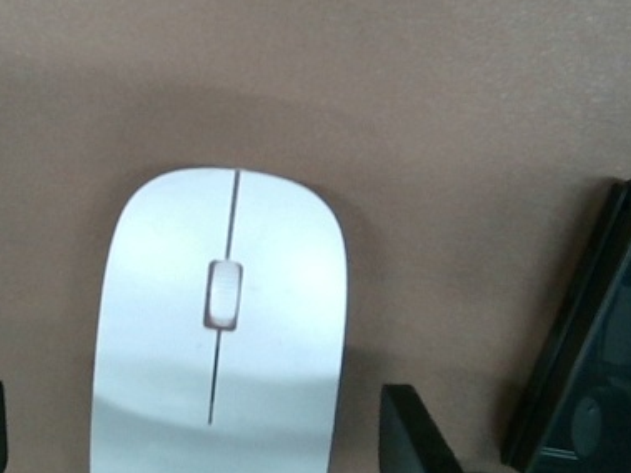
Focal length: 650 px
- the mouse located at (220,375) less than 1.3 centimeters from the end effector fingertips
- No
